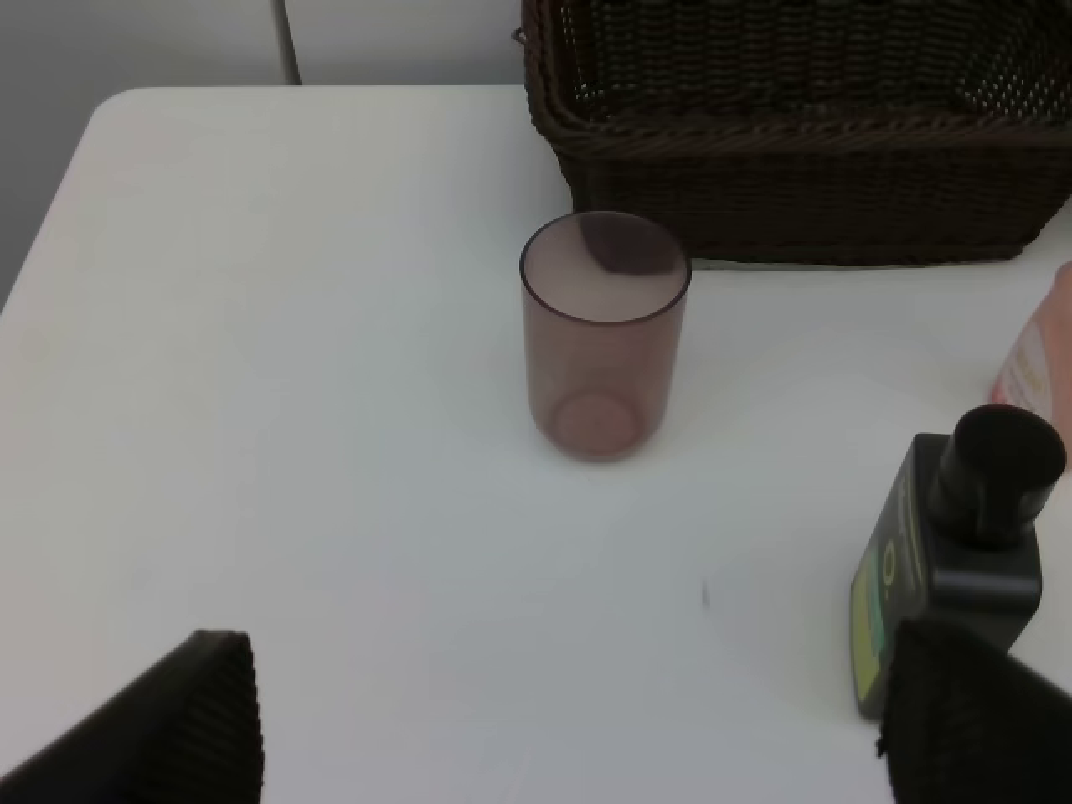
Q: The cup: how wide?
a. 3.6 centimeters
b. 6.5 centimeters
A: b
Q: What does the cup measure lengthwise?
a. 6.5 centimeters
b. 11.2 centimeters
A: b
